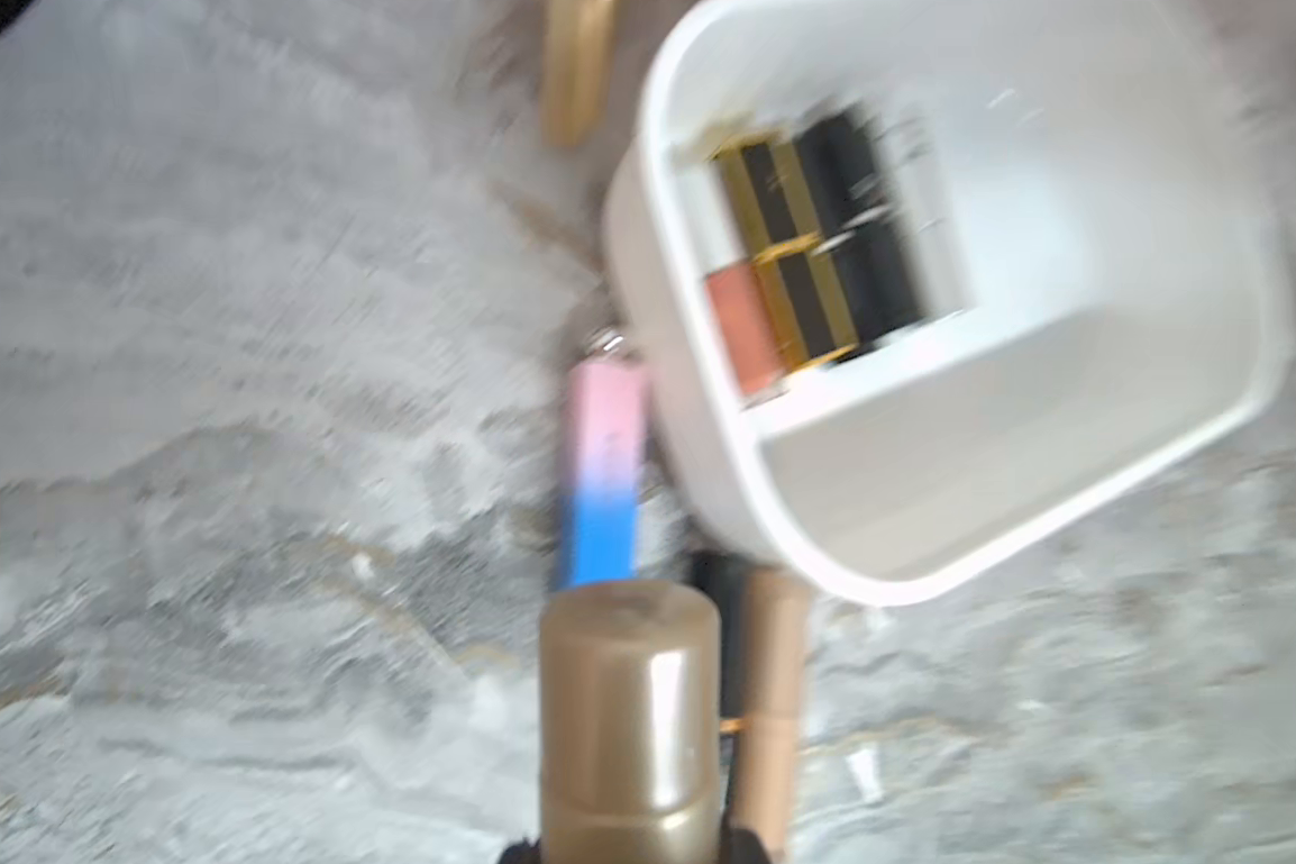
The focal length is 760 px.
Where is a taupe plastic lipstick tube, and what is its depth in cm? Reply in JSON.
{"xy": [629, 636], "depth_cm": 7.7}
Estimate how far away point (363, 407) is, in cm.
21.2
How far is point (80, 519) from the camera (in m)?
0.184
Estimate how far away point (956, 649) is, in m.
0.281
